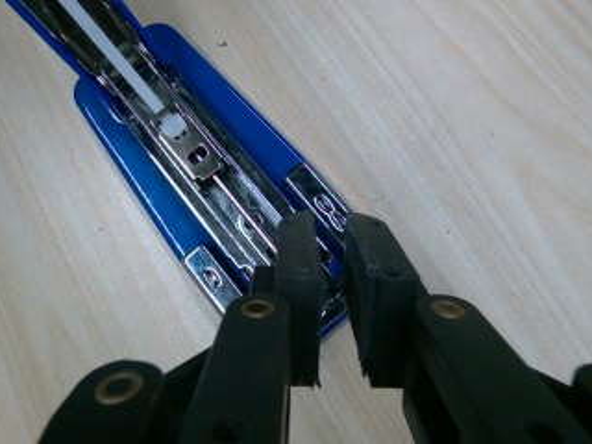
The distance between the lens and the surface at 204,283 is 13.8 cm.
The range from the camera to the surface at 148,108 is 13.8 cm.
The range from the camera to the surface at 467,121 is 15.1 cm.
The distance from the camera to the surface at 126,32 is 13.1 cm.
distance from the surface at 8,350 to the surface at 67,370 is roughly 2.4 cm
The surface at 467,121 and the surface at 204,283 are 11.4 cm apart.
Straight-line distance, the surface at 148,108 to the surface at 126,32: 2.5 cm.
